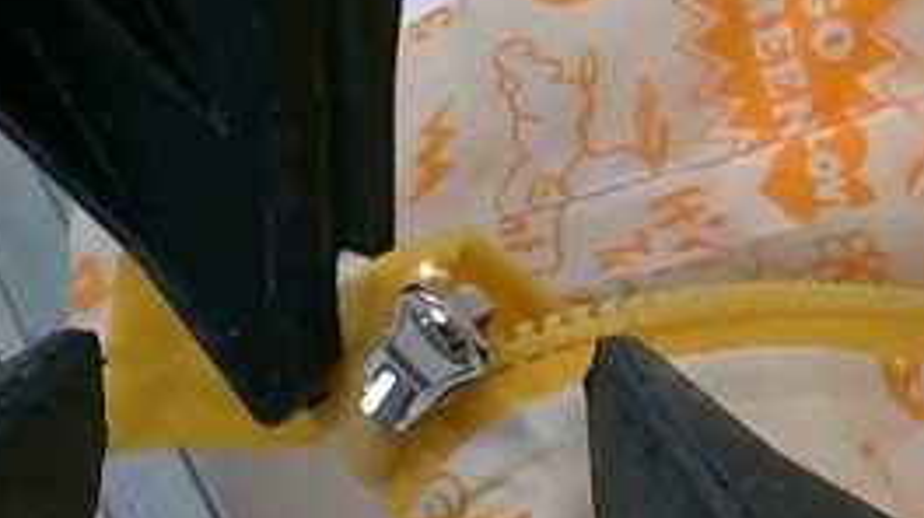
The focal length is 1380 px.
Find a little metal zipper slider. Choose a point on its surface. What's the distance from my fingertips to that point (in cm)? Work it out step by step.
Where the fingertips would meet: pixel (340, 362), depth ~ 14.9 cm
Little metal zipper slider: pixel (428, 351), depth ~ 15.9 cm
Forward = object depth - fingertip depth = 15.9 - 14.9 = 1.0 cm
Right of the fingertips ~ 1.0 cm
Down from the fingertips ~ 0.0 cm
Straight-line distance = sqrt(forward**2 + right**2 + down**2) = sqrt(1.0**2 + 1.0**2 + 0.0**2) = 1.4 cm
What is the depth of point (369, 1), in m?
0.161
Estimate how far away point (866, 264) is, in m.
0.294
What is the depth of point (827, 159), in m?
0.311
